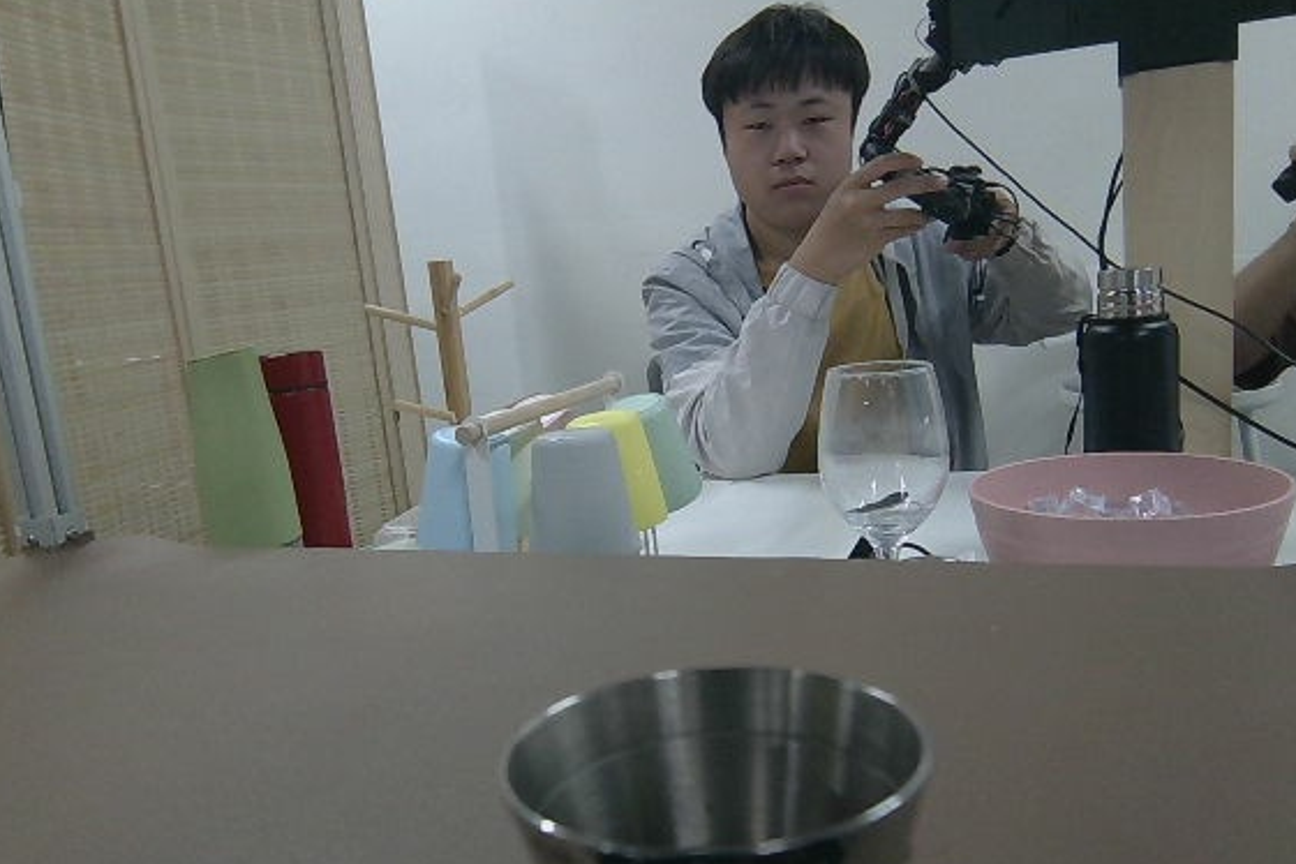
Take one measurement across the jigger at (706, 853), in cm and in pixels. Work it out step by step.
Actual size ≈ 3.9 cm
Edge pixels: (532, 853), (906, 853)
Size in the image = 906 - 532 = 374 px
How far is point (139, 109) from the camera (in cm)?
151.4
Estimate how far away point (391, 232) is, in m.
2.118
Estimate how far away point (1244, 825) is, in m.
0.295
